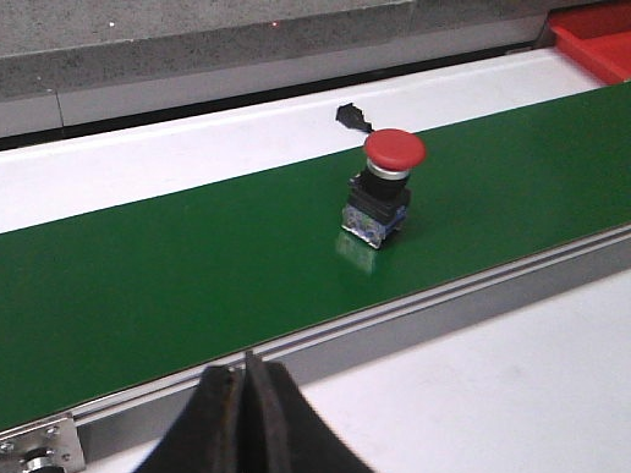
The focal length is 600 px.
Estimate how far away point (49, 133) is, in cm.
58.9
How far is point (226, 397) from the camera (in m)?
0.103
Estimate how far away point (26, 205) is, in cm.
52.8
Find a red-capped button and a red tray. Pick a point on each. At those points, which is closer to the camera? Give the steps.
Red-capped button: at (395, 149), depth ≈ 35.8 cm
Red tray: at (594, 33), depth ≈ 76.5 cm
Depths: 35.8 < 76.5
Answer: red-capped button
